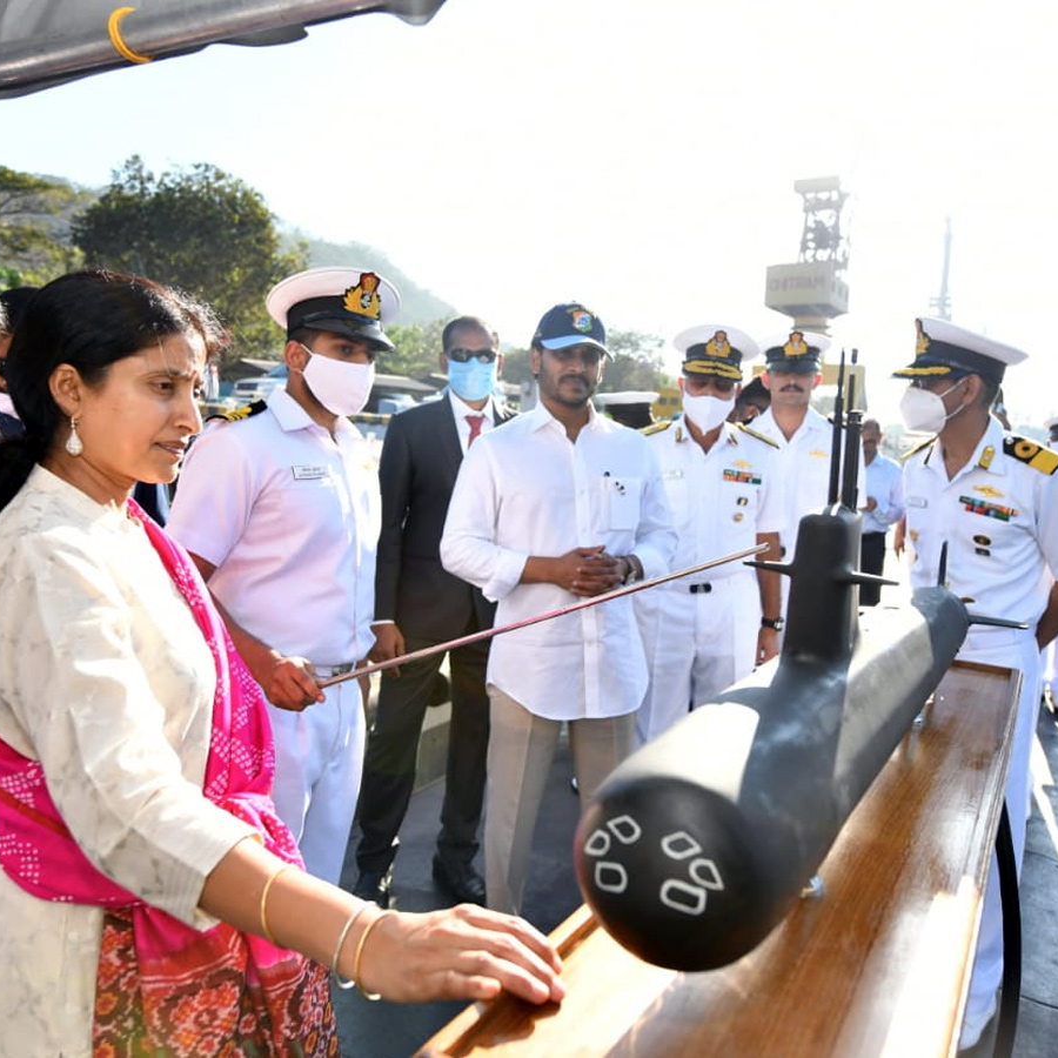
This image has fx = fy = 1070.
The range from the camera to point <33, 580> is four feet.
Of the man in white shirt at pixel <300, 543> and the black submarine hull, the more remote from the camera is the man in white shirt.
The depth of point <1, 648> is four feet.
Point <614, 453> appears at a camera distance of eight feet.
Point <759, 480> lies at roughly eleven feet from the camera.
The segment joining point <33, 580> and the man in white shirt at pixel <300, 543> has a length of three feet.
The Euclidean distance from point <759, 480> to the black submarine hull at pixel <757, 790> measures nine feet.
